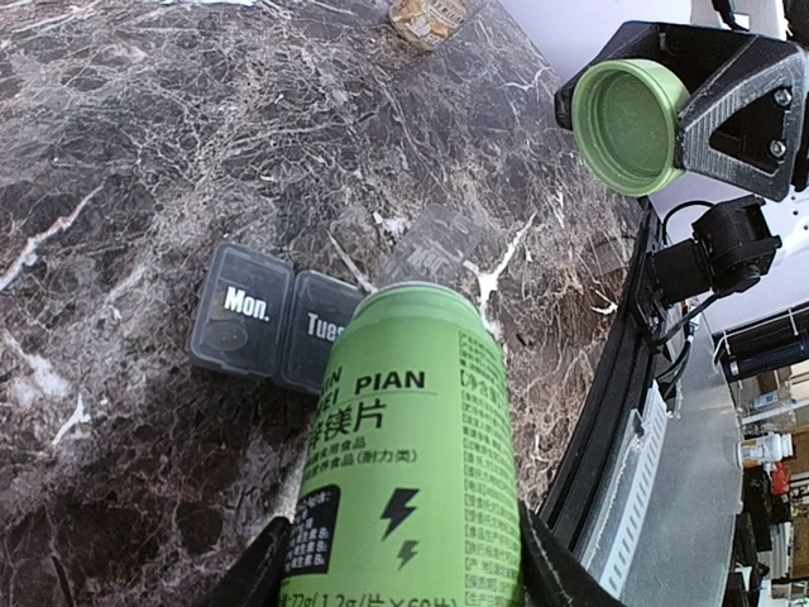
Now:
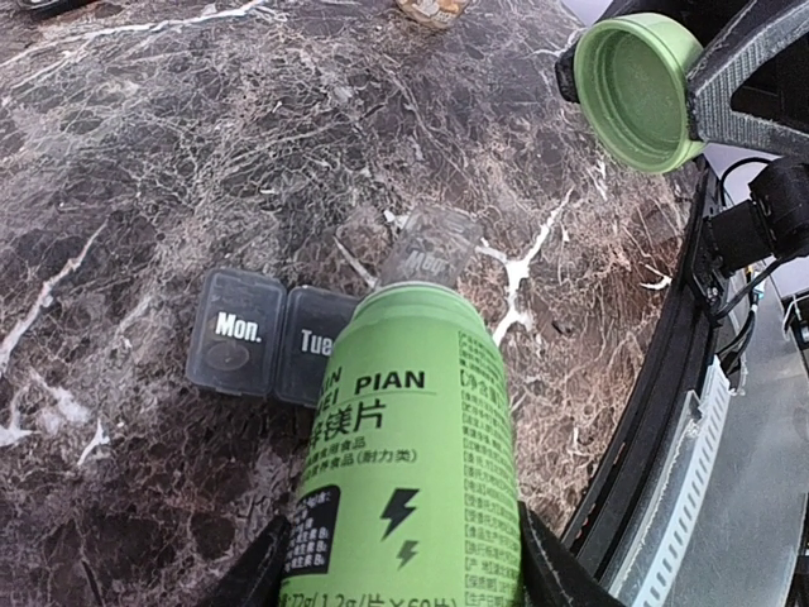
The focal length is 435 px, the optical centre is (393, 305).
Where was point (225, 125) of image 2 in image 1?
[229, 108]
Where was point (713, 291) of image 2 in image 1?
[654, 320]
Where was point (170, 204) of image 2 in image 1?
[170, 176]
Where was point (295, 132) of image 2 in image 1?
[294, 125]
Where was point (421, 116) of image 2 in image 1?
[407, 129]
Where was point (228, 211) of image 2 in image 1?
[228, 192]
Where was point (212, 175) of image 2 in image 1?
[215, 154]
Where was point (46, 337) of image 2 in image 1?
[26, 298]
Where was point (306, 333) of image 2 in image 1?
[312, 316]
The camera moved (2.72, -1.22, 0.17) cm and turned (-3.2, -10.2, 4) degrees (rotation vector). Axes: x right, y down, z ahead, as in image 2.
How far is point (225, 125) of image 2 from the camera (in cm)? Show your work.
Match in image 1: (229, 108)
Lens distortion: too large to triangulate
Estimated depth ≈ 17.4 cm
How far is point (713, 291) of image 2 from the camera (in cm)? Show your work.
Match in image 1: (654, 320)
Lens distortion: too large to triangulate
Estimated depth ≈ 32.1 cm
